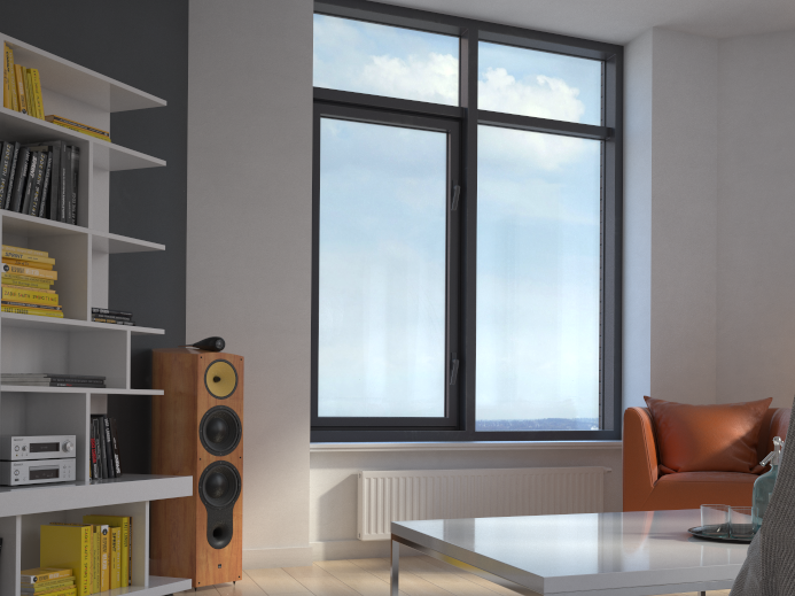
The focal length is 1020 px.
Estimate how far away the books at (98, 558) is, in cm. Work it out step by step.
Edges: (99, 524), (98, 592)
Real size ≈ 25.7 cm
Size in the image = √((99 − 98)² + (592 − 524)²) = 68 px
Distance = focal length × real size / size in the image = 1020 × 25.7 / 68 = 385.5 cm
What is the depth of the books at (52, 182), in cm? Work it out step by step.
Edges: (54, 141), (54, 220)
Real size ≈ 29.8 cm
Size in the image = 220 − 141 = 79 px
Distance = focal length × real size / size in the image = 1020 × 29.8 / 79 = 384.8 cm
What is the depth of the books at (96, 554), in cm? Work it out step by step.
Edges: (87, 523), (108, 589)
Real size ≈ 26.4 cm
Size in the image = √((108 − 87)² + (589 − 523)²) = 69 px
Distance = focal length × real size / size in the image = 1020 × 26.4 / 69 = 390.3 cm
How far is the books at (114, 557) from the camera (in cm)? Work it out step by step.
Edges: (115, 526), (115, 588)
Real size ≈ 24.2 cm
Size in the image = 588 − 526 = 62 px
Distance = focal length × real size / size in the image = 1020 × 24.2 / 62 = 398.1 cm
